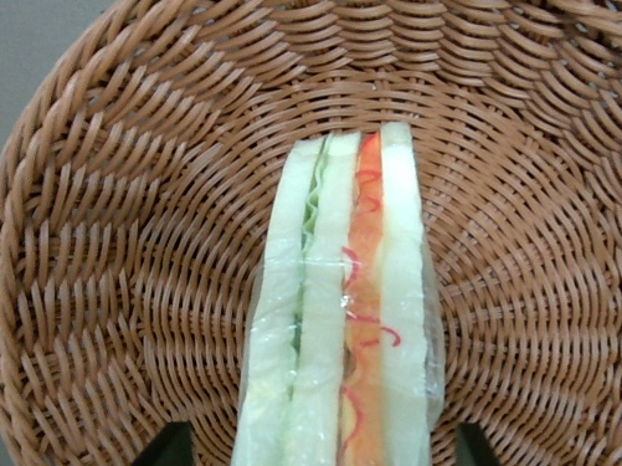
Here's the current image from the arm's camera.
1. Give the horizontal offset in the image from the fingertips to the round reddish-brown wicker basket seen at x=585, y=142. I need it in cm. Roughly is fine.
Roughly 10 cm right for the round reddish-brown wicker basket seen at x=585, y=142.
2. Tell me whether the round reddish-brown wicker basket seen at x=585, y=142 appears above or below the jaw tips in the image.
In the image, the round reddish-brown wicker basket seen at x=585, y=142 is above the jaw tips.
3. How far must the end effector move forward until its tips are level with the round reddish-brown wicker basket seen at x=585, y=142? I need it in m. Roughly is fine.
Roughly 0.04 m.
